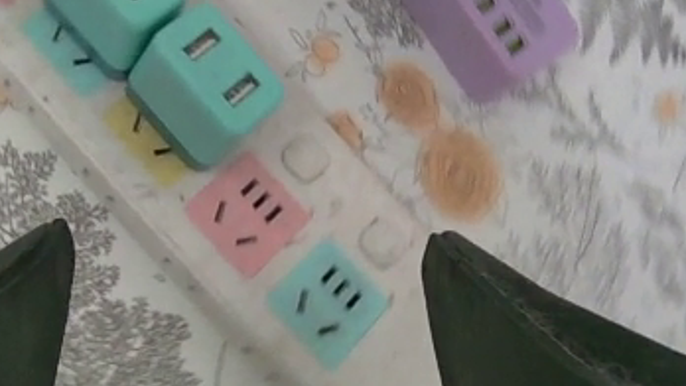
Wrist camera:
> Looking at this photo's reflection in a mirror, which side of the picture is the teal plug @ x=202, y=81 on, right or left?
right
> If the left half of the photo were blacked out, could you still see the teal plug @ x=202, y=81?
no
